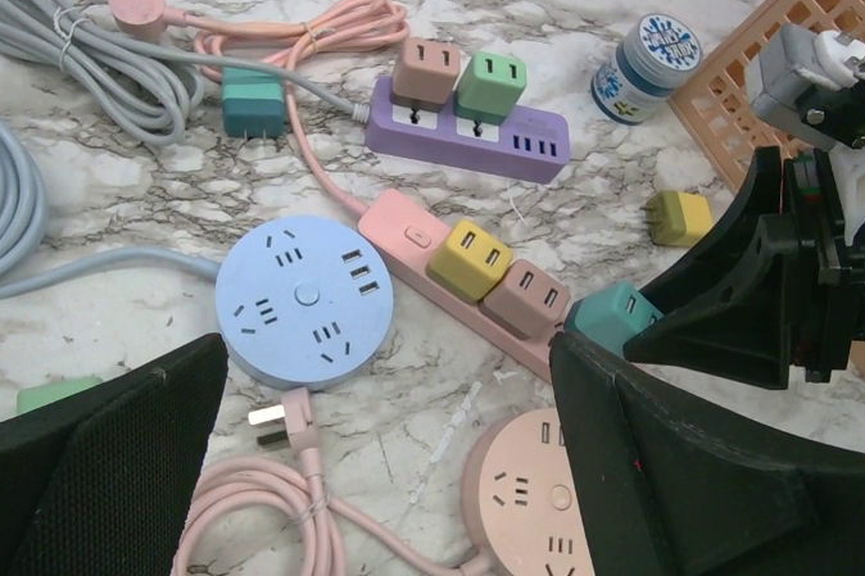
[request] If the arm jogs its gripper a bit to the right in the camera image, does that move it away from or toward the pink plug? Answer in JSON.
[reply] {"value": "away from"}
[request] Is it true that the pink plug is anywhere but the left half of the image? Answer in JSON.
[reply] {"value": "no"}
